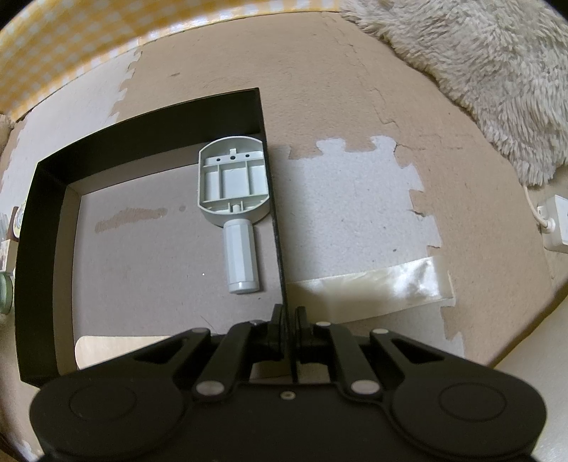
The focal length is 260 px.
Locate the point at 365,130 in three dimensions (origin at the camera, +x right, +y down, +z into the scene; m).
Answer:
(0.067, -0.103, 0.213)

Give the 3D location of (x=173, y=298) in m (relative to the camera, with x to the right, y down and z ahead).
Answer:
(-0.084, 0.037, 0.175)

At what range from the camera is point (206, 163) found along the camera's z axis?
0.181m

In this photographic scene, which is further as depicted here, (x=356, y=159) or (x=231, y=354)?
(x=356, y=159)

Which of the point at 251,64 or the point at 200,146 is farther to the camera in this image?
the point at 251,64

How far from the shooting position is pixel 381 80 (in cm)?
23.4

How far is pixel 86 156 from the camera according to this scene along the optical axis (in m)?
0.158

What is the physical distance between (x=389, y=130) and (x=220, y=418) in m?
0.245

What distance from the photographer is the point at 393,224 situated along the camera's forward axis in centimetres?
18.8

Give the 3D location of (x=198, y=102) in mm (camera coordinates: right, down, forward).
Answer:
(-59, -93, 146)

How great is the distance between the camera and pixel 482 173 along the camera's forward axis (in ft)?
0.660

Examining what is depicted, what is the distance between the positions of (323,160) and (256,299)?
12.0 centimetres

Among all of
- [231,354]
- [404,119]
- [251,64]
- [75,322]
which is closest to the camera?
[231,354]

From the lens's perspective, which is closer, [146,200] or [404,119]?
[146,200]

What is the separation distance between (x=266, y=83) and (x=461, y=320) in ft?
0.922

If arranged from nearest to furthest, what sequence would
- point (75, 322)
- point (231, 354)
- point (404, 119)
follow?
point (231, 354) < point (75, 322) < point (404, 119)

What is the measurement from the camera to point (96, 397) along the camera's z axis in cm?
4.1

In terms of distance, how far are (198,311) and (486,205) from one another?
25.9cm

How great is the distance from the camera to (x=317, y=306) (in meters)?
0.170

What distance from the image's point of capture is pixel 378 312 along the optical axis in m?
0.167

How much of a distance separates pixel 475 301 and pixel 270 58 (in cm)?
32.0

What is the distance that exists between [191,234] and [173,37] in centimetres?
33.9

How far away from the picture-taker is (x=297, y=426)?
4.4 centimetres
